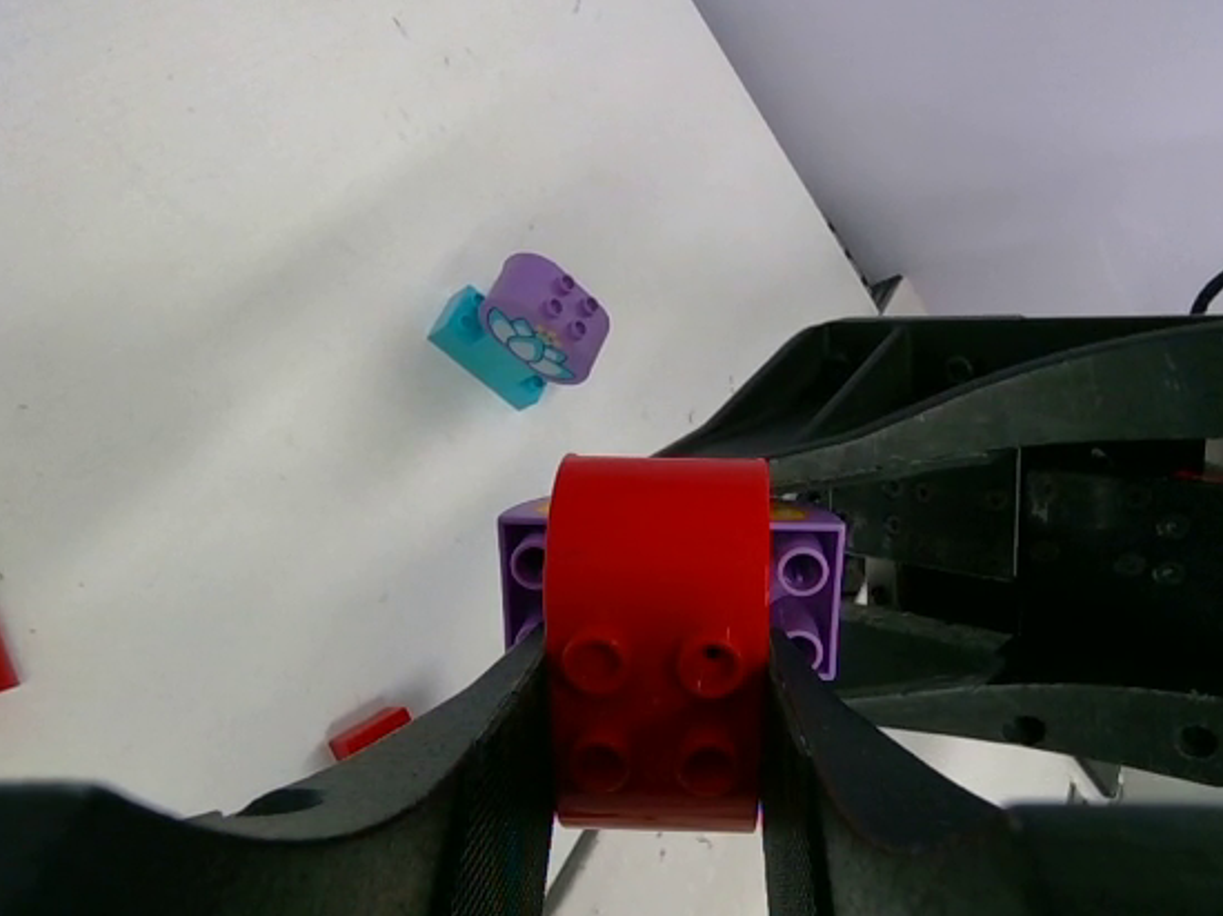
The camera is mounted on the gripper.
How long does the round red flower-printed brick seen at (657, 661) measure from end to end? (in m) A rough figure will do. ~0.05 m
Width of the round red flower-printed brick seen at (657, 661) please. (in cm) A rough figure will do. ~3 cm
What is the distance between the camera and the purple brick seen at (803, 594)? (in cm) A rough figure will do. ~15 cm
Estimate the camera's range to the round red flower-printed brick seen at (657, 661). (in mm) ~122 mm
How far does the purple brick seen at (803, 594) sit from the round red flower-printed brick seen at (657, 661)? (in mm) ~37 mm
